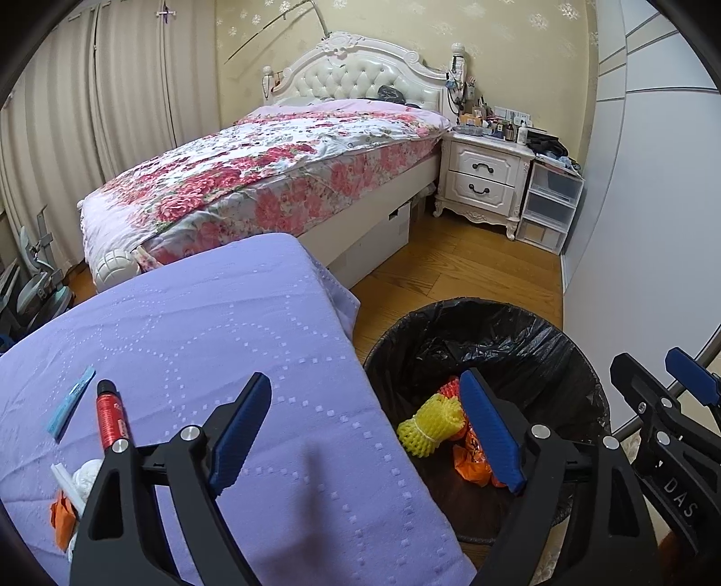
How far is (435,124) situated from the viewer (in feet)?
3.777

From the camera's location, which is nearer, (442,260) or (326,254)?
(326,254)

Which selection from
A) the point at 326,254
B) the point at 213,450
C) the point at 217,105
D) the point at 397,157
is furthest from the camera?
the point at 217,105

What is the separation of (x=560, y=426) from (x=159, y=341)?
42.7 cm

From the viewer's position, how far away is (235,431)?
7.6 cm

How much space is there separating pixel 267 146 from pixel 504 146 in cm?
120.8

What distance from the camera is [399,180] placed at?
112.6 cm

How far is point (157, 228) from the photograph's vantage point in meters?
0.394

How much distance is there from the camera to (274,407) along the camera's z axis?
0.150 meters

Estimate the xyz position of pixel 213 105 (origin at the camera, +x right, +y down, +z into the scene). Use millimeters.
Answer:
(-1604, -2099, 2050)

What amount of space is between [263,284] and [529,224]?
164.5cm

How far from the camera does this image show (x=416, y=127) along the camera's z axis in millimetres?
1083

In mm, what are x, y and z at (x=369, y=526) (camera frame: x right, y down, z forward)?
(2, 107, 100)

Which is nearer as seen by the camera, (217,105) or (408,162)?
(408,162)

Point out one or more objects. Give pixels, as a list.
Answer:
- light blue strip (71, 402)
- black cap (107, 387)

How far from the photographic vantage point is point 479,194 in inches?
55.51

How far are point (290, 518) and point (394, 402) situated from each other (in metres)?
0.219

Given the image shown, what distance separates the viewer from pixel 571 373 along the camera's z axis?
24.9 cm
